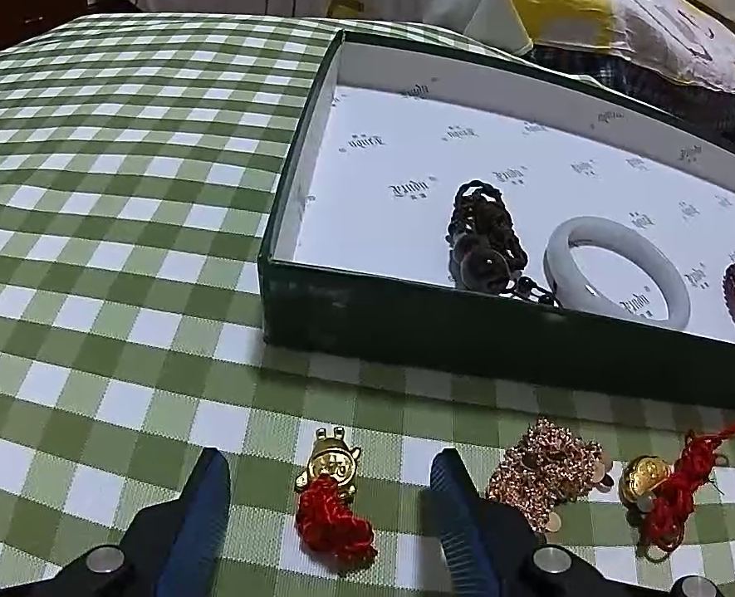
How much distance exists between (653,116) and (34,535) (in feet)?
1.273

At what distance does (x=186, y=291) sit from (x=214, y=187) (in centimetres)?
6.2

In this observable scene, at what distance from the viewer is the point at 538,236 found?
21.8 cm

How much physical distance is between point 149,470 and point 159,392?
0.082 ft

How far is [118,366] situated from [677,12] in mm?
1404

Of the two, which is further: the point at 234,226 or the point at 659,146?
the point at 659,146

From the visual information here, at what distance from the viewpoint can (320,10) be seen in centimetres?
66.0

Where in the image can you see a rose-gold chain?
(546, 464)

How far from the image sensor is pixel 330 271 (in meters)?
0.129

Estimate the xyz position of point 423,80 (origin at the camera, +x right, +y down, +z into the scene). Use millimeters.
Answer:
(35, -134, 294)

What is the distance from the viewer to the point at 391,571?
0.114 metres

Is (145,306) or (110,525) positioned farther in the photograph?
(145,306)

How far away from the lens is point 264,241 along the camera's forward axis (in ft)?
0.444

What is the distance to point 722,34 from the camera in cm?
106.9

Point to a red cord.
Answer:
(331,497)

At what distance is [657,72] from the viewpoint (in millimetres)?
687

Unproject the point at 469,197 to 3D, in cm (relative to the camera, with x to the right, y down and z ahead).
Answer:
(4.2, -4.2, 20.6)

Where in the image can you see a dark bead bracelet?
(486,227)

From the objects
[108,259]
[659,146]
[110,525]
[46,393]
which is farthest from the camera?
[659,146]

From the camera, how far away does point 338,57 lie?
0.275m

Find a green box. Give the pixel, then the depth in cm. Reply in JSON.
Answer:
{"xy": [497, 347], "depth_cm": 14.7}
